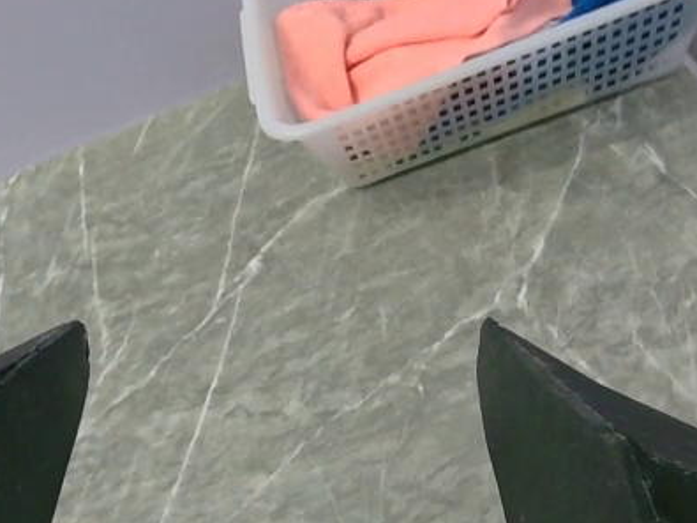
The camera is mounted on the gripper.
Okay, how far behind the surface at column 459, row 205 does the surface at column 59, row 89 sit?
18.9 centimeters.
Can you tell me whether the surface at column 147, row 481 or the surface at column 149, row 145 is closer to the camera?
The surface at column 147, row 481.
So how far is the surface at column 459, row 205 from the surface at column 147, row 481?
30.2 centimeters.
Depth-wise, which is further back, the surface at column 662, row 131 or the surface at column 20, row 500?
The surface at column 662, row 131.
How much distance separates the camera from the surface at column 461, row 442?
42.0 centimeters.
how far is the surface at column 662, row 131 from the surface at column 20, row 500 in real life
50.9 centimeters.
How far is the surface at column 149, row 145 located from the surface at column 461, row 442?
47.1 centimeters.
